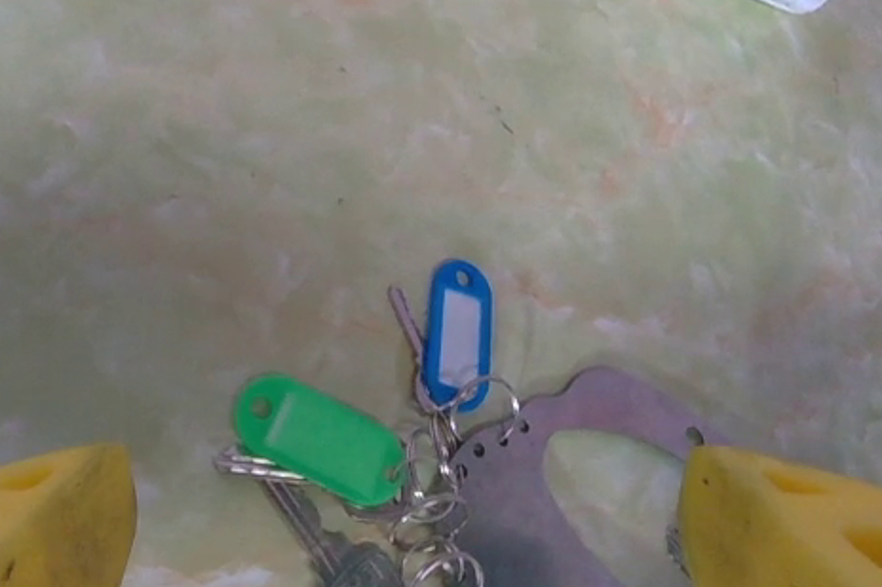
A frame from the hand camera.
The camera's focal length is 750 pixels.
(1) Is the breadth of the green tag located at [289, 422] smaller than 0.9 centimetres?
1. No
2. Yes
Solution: 1. No
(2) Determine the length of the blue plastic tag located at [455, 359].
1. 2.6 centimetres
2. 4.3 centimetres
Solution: 2. 4.3 centimetres
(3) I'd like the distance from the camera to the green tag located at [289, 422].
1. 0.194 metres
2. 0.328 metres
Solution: 1. 0.194 metres
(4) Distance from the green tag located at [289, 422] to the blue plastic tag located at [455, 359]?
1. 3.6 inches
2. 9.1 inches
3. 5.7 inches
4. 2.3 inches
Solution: 4. 2.3 inches
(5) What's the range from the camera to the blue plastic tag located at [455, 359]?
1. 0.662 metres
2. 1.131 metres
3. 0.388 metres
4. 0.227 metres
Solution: 4. 0.227 metres
